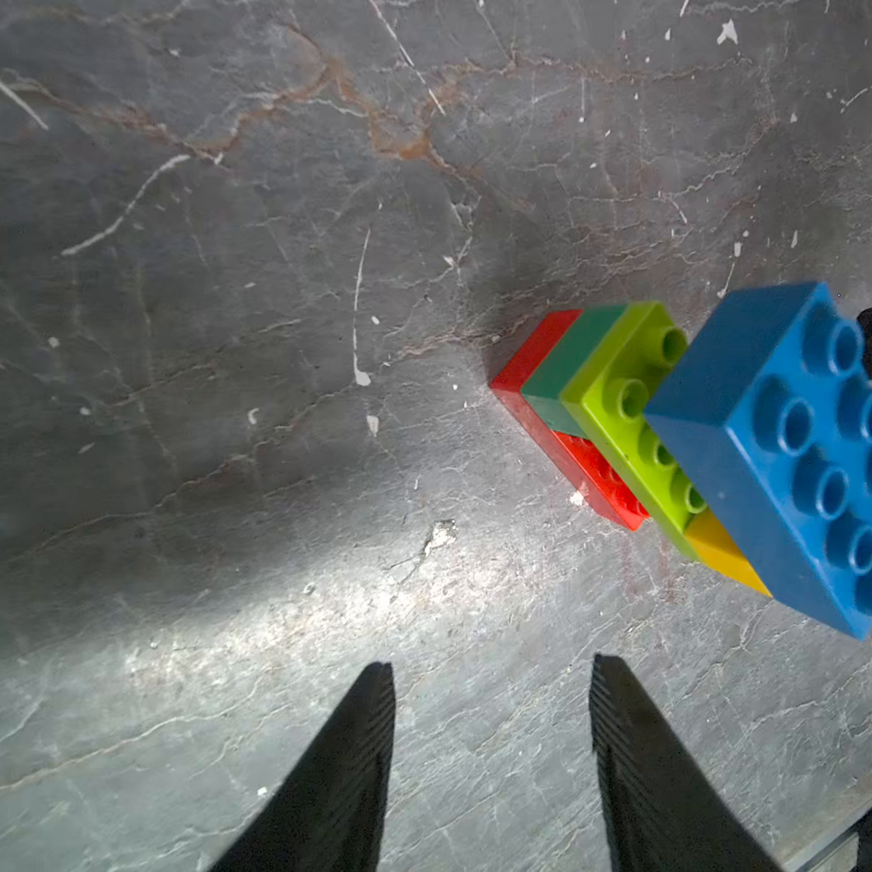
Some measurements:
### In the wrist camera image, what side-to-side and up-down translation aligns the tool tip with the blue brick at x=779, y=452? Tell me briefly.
Move the gripper 1.9 in to the right and 1.9 in up.

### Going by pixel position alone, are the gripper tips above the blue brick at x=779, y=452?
No.

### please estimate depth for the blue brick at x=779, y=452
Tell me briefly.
Estimated at 3.2 in.

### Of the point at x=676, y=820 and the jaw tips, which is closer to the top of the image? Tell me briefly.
The jaw tips are closer to the top edge than the point at x=676, y=820.

